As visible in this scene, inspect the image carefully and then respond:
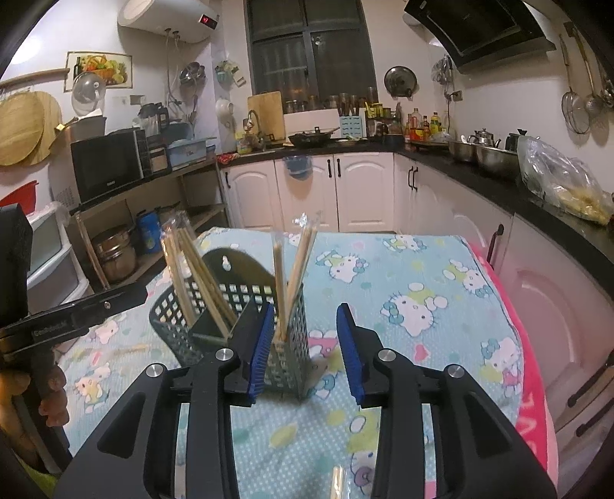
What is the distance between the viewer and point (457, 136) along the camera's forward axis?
52.47 inches

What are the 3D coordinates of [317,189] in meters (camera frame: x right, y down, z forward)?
(0.090, -0.437, 1.593)

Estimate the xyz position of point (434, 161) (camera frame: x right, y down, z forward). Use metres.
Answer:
(0.486, -0.341, 0.739)

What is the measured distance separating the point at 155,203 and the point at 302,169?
3.494ft

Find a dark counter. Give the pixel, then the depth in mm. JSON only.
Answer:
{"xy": [499, 184], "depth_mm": 363}

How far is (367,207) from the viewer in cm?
160.8

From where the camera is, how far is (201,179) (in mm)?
1649

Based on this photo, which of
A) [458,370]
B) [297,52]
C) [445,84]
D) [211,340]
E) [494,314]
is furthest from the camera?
[297,52]

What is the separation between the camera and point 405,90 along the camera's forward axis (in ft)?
5.071

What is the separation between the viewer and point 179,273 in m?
0.277

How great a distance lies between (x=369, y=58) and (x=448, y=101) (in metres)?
0.808

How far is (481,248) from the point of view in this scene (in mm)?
483

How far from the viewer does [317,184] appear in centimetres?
157.6

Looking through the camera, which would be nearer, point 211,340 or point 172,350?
point 211,340

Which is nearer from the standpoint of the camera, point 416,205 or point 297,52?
point 416,205

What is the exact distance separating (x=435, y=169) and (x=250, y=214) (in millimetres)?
1353

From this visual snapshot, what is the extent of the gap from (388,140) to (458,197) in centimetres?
121.3

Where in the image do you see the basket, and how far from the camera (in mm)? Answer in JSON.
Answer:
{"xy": [234, 302], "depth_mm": 280}

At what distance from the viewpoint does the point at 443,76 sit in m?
1.211
